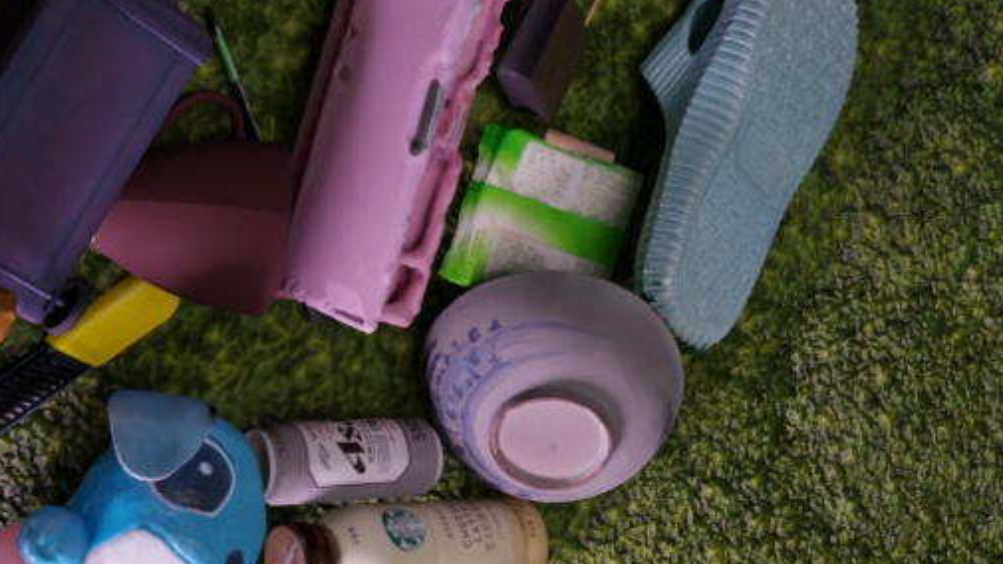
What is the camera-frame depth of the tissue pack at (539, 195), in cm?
102.1
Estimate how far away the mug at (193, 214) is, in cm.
90.2
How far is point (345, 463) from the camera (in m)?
0.962
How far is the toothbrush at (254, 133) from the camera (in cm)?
94.7
